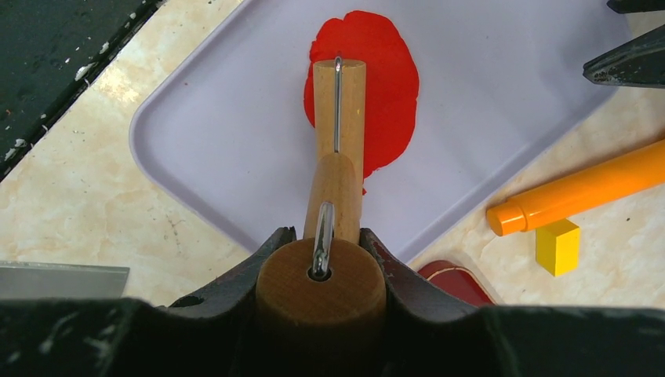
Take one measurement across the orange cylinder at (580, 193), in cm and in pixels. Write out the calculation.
Actual size ~ 3.2 cm
Opposite edges: (573, 173), (587, 209)
Size in pixels = sqrt((587 - 573)**2 + (209 - 173)**2) = 39 px
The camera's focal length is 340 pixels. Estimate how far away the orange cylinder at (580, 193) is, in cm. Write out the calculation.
Distance = focal length * actual size / size in pixels = 340 * 3.2 / 39 = 27.9 cm
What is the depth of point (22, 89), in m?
0.184
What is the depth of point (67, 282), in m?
0.238
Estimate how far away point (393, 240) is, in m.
0.286
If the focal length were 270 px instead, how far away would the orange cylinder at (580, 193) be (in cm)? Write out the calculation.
Distance = focal length * actual size / size in pixels = 270 * 3.2 / 39 = 22.2 cm
